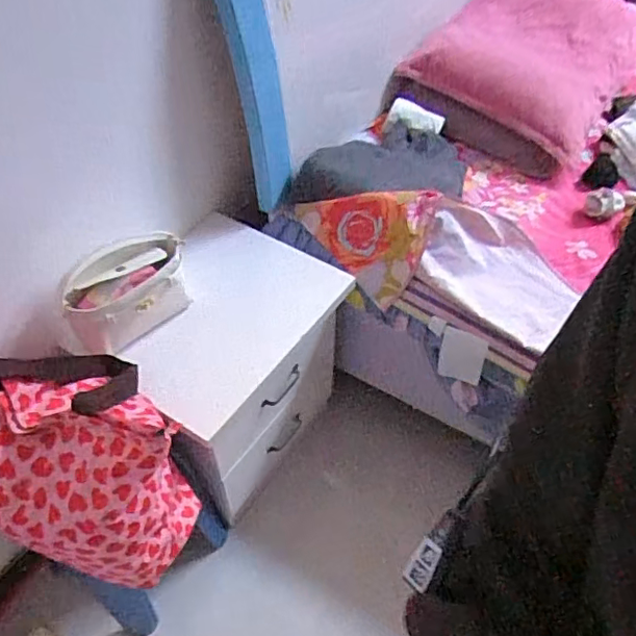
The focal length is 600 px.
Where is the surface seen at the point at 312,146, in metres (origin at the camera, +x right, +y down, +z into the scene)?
(-0.017, -0.455, 1.669)

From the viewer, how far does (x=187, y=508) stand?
995mm

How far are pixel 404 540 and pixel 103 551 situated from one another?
2.521ft

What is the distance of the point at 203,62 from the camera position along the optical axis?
50.51 inches

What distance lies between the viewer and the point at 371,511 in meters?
1.36

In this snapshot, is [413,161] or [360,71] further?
[360,71]

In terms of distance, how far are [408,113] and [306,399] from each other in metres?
0.69

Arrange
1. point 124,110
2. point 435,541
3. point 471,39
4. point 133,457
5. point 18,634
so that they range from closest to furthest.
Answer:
point 435,541
point 133,457
point 18,634
point 124,110
point 471,39

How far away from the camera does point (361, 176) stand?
1345mm

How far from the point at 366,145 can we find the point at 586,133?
53.1 cm

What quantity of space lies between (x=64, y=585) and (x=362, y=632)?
2.082 feet

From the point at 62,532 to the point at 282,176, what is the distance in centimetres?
123.8

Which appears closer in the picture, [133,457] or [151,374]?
[133,457]

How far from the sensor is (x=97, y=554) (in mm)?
777

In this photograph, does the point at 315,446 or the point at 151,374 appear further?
the point at 315,446

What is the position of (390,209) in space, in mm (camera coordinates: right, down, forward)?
(136, -200, 1169)

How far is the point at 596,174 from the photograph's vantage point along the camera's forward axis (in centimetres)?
140.6

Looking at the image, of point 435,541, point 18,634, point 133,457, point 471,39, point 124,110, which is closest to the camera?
point 435,541

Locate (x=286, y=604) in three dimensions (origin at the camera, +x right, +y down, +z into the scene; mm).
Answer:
(-67, 624, 1238)

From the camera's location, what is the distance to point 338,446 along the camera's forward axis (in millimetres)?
1392

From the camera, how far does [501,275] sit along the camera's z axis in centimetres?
120.9

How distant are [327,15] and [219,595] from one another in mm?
1246

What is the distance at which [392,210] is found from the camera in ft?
3.83
